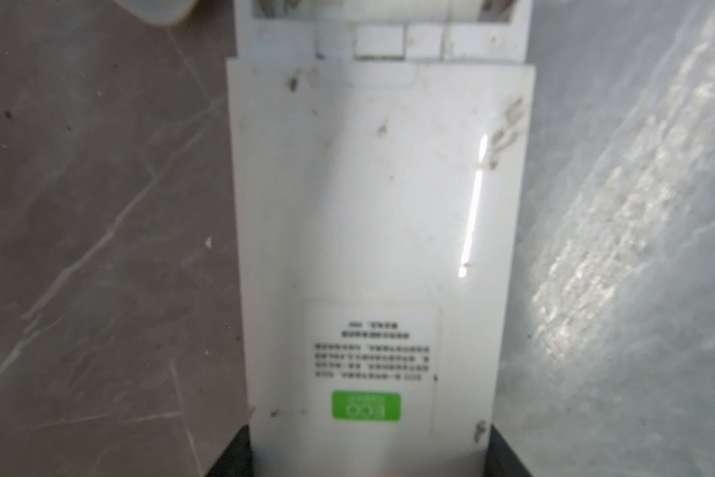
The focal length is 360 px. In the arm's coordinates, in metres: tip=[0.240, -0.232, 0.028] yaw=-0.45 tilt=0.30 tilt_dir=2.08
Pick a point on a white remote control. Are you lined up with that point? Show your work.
White remote control: at (378, 233)
Spot straight below the gripper: (364, 448)
Gap right in the image: about 0.005 m
Gap up in the image: about 0.057 m
Image right, in the arm's axes = (cos(yaw), sin(yaw)) = (cos(-0.45), sin(-0.45)) = (0.900, -0.435)
Image up, in the arm's axes = (-sin(yaw), cos(yaw)) = (0.435, 0.900)
Move = gap right * image right + gap up * image up = 0.005 * (0.900, -0.435) + 0.057 * (0.435, 0.900) = (0.029, 0.049) m
Target = tip + move = (0.240, -0.232) + (0.029, 0.049) = (0.269, -0.183) m
Distance to move = sqrt(0.029^2 + 0.049^2) = 0.057 m
Lined up (within 0.02 m)? 0.057 >= 0.02, so no
